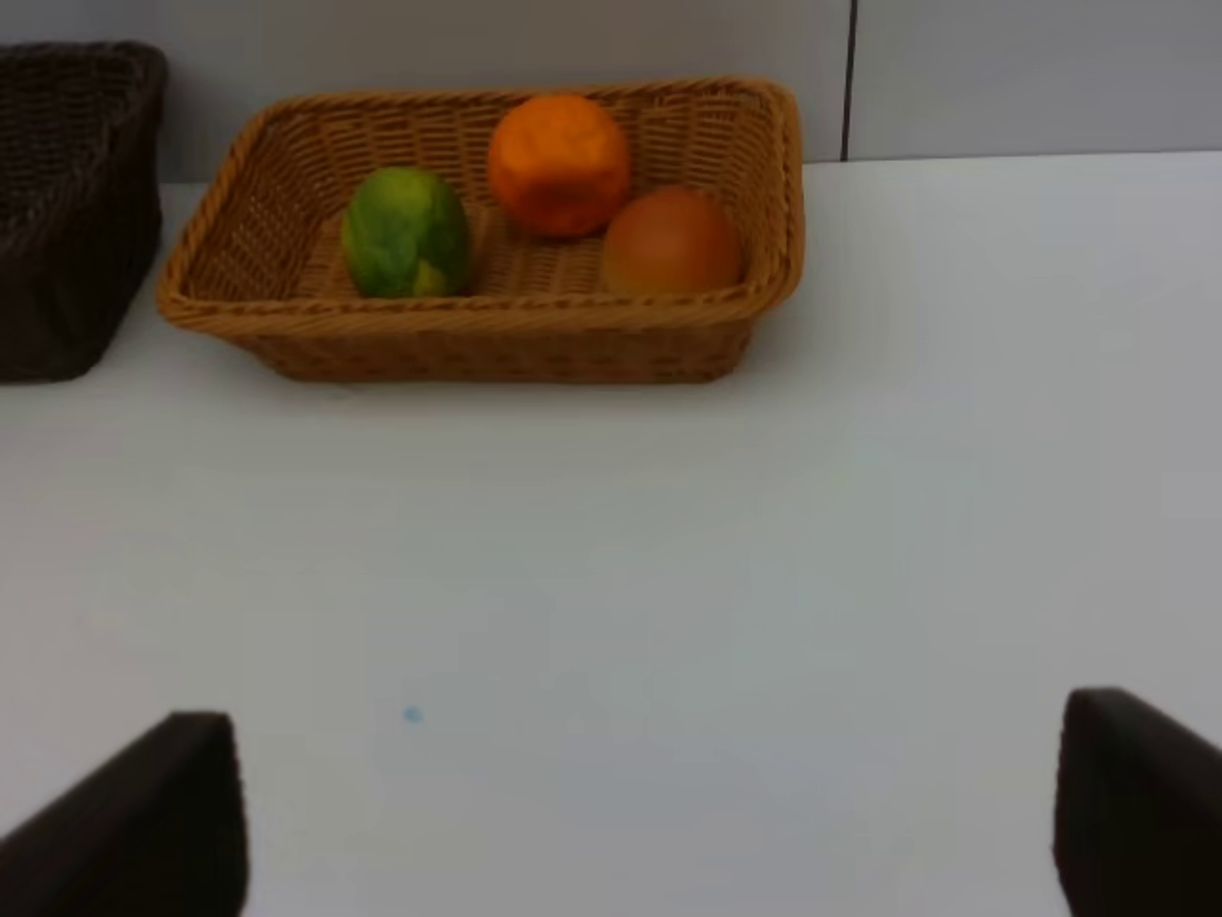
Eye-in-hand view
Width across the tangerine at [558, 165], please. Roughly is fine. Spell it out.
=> Seventy-three millimetres
